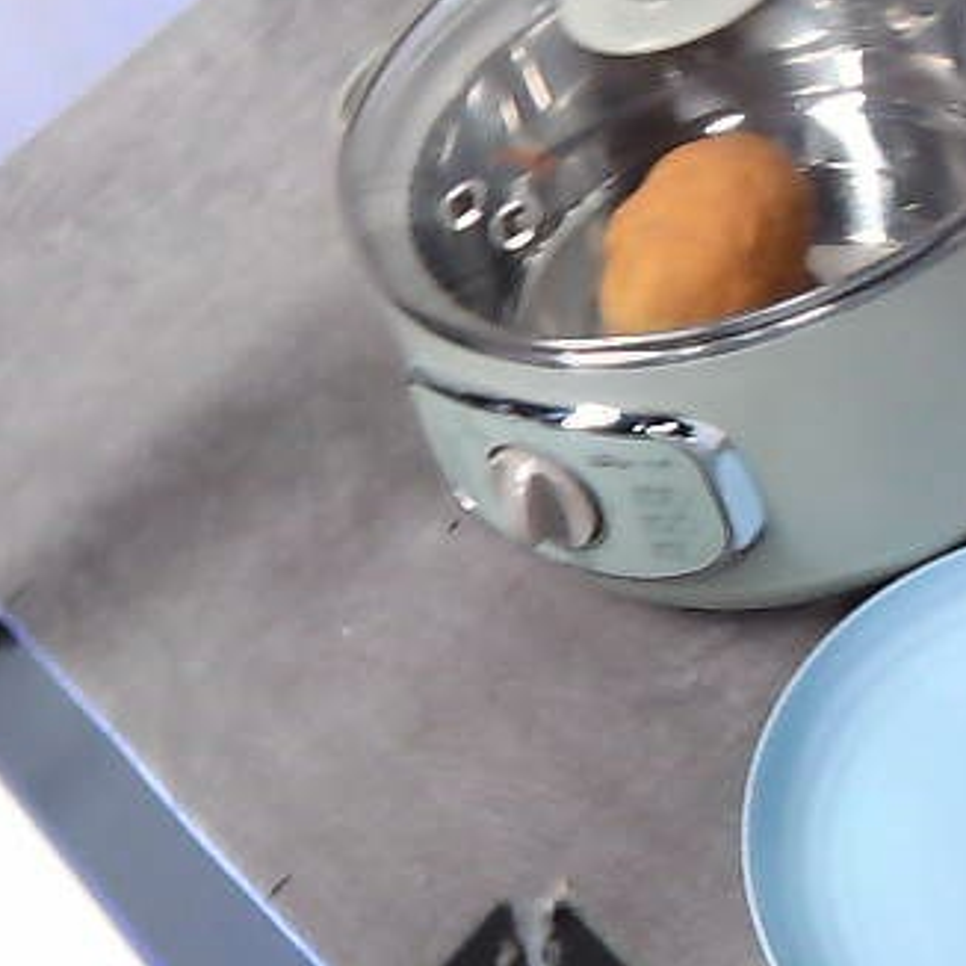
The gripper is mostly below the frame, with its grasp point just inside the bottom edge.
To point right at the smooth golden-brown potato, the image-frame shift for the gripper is up.
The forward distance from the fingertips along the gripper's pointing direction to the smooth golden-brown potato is twelve inches.
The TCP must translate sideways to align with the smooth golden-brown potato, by two inches right.
